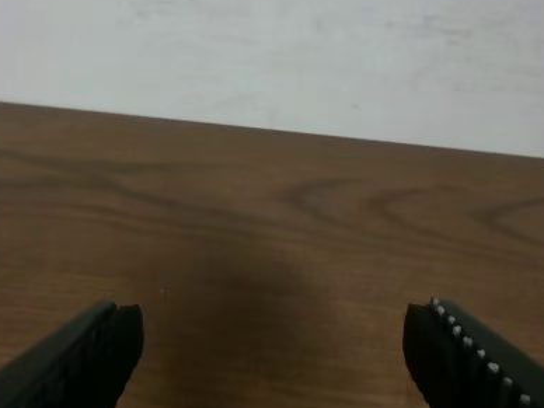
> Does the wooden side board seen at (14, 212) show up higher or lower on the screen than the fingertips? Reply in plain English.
In the image, the wooden side board seen at (14, 212) appears higher than the fingertips.
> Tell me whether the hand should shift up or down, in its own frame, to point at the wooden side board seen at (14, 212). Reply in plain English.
For pointing at the wooden side board seen at (14, 212), the required vertical shift in the gripper frame is down.
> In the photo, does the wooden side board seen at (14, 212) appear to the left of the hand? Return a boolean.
true
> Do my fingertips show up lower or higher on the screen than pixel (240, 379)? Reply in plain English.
In the photo, the fingertips appear higher than pixel (240, 379).
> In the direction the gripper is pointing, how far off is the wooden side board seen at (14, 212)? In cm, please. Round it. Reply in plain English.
The axial distance from the jaws to the wooden side board seen at (14, 212) is 29 centimetres.
